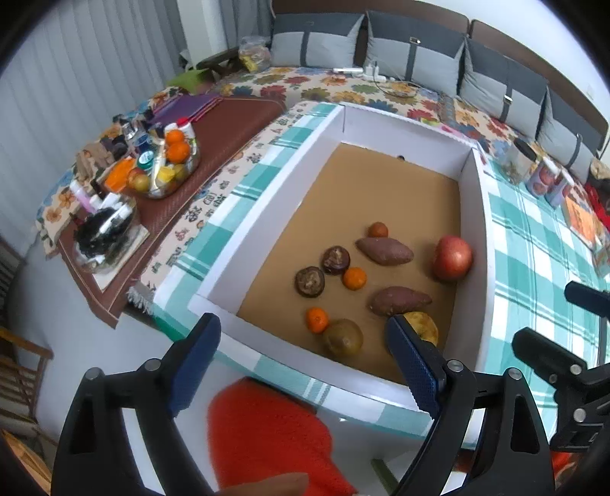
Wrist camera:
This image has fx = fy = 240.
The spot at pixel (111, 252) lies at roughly 41.7cm from the camera.
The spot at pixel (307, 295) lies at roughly 30.7cm from the camera.
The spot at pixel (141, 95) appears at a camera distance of 176.4cm.
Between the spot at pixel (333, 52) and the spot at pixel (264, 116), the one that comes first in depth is the spot at pixel (264, 116).
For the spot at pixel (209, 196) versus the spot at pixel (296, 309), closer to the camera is the spot at pixel (296, 309).
